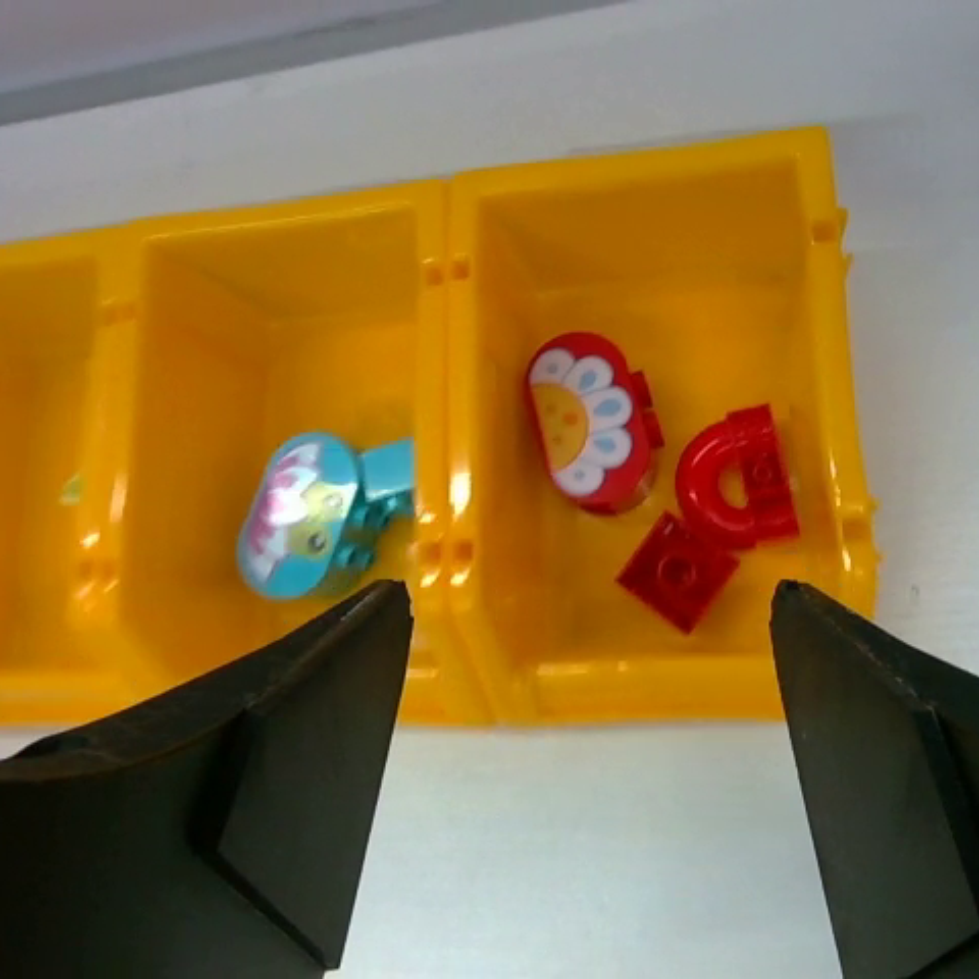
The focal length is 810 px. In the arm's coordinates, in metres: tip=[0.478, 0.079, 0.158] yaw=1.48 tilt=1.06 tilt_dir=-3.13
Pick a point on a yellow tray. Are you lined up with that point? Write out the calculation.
Yellow tray: at (129, 372)
Spot straight below the gripper: (661, 619)
Gap right in the image: about -0.172 m
Gap up in the image: about 0.083 m
Image right, in the arm's axes = (cos(yaw), sin(yaw)) = (cos(1.48), sin(1.48)) = (0.091, 0.996)
Image up, in the arm's axes = (-sin(yaw), cos(yaw)) = (-0.996, 0.091)
Move = gap right * image right + gap up * image up = -0.172 * (0.091, 0.996) + 0.083 * (-0.996, 0.091) = (-0.098, -0.164) m
Goal = tip + move = (0.478, 0.079) + (-0.098, -0.164) = (0.380, -0.085) m
Length of the move = sqrt((-0.098)^2 + (-0.164)^2) = 0.191 m
Lined up (within 0.02 m)? 0.191 >= 0.02, so no
